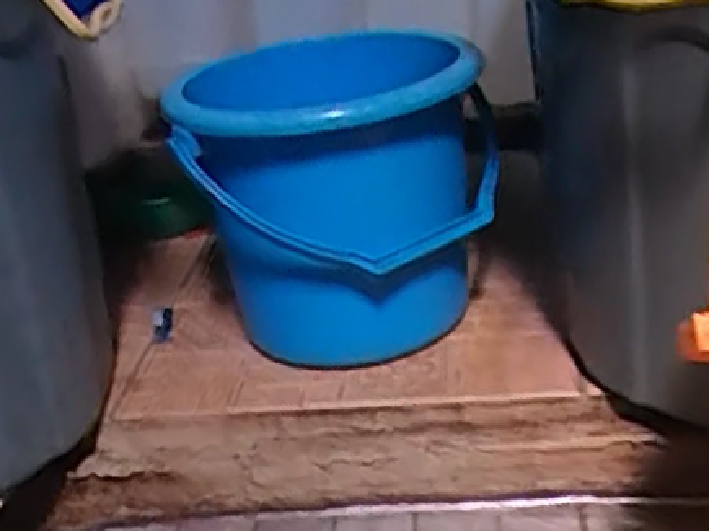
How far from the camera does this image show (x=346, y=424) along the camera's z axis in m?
0.816

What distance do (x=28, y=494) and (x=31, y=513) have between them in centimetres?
2.9

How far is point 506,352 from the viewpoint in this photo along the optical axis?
2.766 feet

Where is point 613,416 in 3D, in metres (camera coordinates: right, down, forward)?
(0.204, 0.119, 0.767)

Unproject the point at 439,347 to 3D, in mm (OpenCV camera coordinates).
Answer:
(75, 73, 867)

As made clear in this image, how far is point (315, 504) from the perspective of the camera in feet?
2.668

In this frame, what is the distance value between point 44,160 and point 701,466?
0.548m

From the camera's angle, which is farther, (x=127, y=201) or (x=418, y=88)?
(x=127, y=201)

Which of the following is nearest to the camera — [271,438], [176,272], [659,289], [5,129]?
[5,129]

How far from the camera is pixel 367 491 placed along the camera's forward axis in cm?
80.5

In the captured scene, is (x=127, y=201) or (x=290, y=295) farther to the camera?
(x=127, y=201)

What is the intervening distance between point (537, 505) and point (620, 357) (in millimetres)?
318

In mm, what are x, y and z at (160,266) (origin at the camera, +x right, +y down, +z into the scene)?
(-217, 1, 1094)

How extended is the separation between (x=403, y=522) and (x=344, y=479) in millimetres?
59

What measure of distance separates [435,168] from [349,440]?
24.6 cm

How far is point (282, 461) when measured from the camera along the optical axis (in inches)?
32.16

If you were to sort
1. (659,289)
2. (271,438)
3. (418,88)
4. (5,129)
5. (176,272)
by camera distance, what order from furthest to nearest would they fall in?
(176,272) > (659,289) > (271,438) > (418,88) > (5,129)

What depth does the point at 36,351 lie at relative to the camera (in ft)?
2.419

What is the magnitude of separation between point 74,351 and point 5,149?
0.183 meters

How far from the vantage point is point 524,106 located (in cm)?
101.6

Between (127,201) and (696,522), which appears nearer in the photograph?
(696,522)

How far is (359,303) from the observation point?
0.853 metres

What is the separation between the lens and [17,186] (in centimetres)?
69.8
